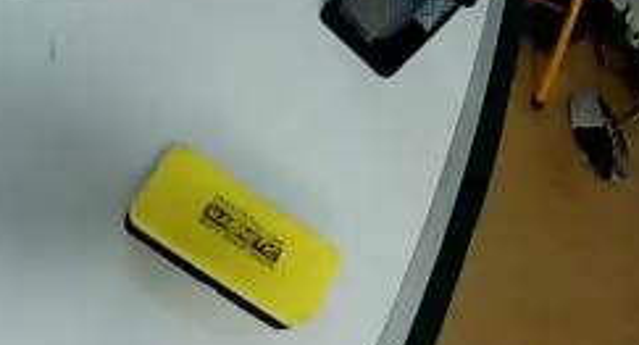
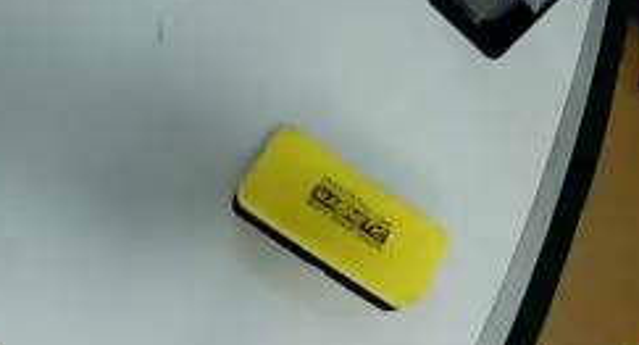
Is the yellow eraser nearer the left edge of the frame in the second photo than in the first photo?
No
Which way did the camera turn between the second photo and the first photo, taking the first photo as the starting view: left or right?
Left
